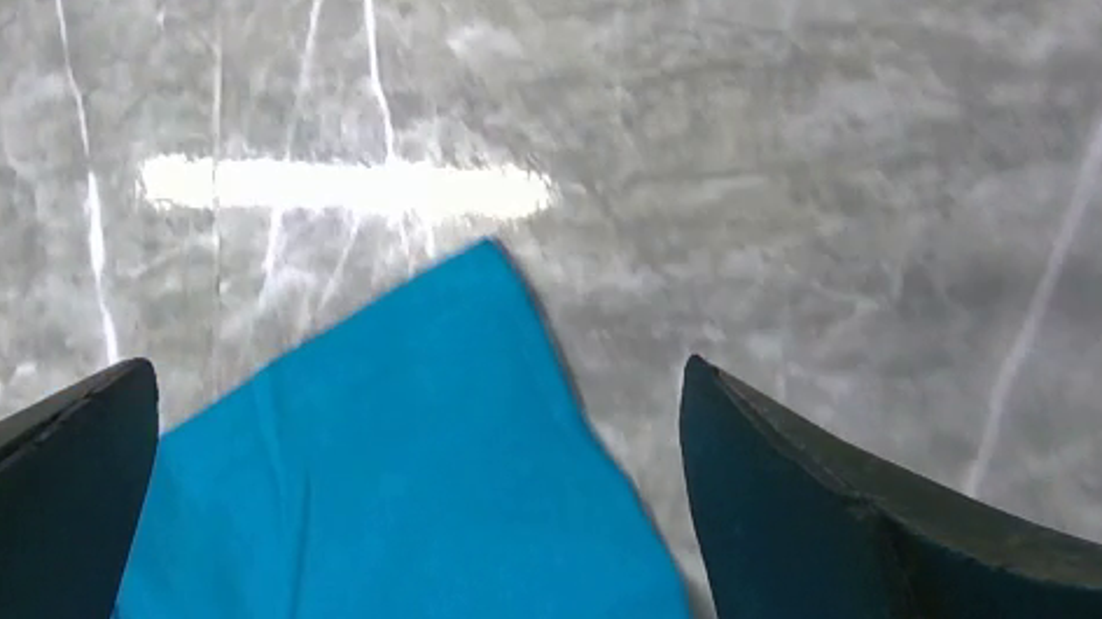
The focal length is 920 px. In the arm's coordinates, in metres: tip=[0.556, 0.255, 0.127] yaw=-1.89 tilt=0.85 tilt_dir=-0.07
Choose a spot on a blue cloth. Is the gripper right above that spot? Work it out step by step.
Blue cloth: at (405, 617)
Spot straight below the gripper: (534, 314)
Offset right in the picture ≈ -0.037 m
Offset up in the picture ≈ -0.091 m
Picture right, in the arm's axes = (cos(yaw), sin(yaw)) = (cos(-1.89), sin(-1.89)) = (-0.314, -0.949)
Picture up, in the arm's axes = (-sin(yaw), cos(yaw)) = (0.949, -0.314)
Move = offset right × picture right + offset up × picture up = -0.037 × (-0.314, -0.949) + (-0.091) × (0.949, -0.314) = (-0.075, 0.064) m
New position = tip + move = (0.556, 0.255) + (-0.075, 0.064) = (0.481, 0.319) m
Length of the move = √((-0.075)² + 0.064²) = 0.099 m
Lined up (within 0.02 m)? 0.099 ≥ 0.02, so no
